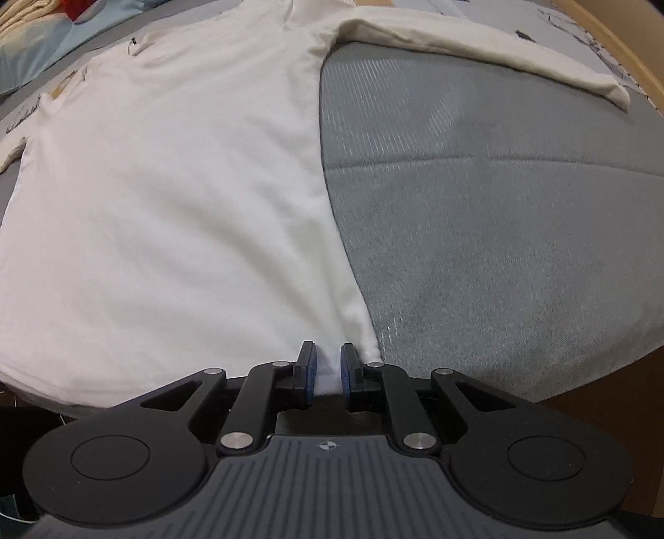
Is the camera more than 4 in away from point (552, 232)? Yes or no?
Yes.

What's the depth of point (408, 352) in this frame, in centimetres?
Roughly 15.5 cm.

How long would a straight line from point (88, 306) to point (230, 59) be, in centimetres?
About 28.2 cm, straight-line.

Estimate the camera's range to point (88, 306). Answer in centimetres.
Roughly 17.4 cm from the viewpoint.

